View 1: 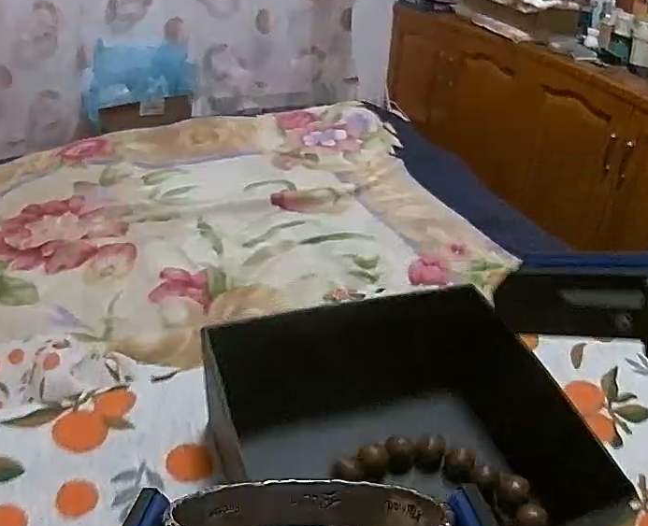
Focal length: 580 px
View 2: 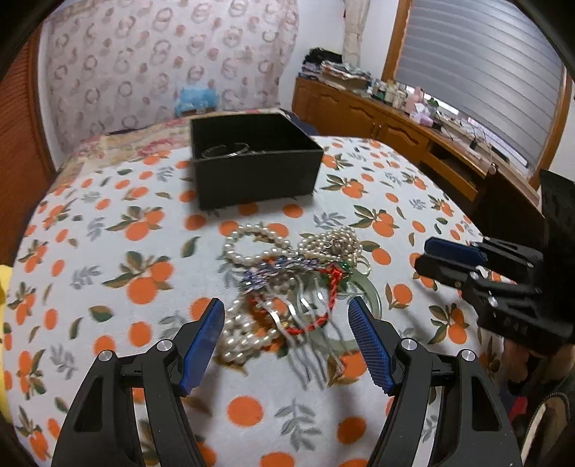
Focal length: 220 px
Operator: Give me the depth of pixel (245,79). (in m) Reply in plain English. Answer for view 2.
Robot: Close to 1.60 m.
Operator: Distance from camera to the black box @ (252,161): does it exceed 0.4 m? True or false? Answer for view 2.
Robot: false
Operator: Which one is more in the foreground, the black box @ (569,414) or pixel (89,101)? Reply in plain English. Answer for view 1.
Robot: The black box @ (569,414) is closer to the camera.
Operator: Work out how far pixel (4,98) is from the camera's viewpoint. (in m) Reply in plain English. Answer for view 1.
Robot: Maybe 1.68 m.
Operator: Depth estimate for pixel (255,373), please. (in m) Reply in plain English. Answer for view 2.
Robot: Maybe 0.12 m.
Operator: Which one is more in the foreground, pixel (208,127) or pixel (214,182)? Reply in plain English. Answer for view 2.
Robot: Should be pixel (214,182).
